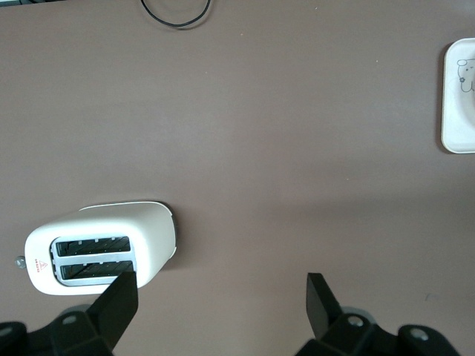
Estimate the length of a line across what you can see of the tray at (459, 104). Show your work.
Real size ≈ 21.9 cm
Opposite edges: (457, 41), (457, 153)
Size in pixels = 153 − 41 = 112 px
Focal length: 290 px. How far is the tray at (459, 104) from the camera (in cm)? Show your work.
Distance from the camera = focal length × real size ÷ size in pixels = 290 × 21.9 ÷ 112 = 56.7 cm
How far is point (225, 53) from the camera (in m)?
0.584
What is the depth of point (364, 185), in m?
0.600
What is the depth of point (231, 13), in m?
0.575
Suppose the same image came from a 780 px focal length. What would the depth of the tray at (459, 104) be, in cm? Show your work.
Distance from the camera = focal length × real size ÷ size in pixels = 780 × 21.9 ÷ 112 = 152.5 cm
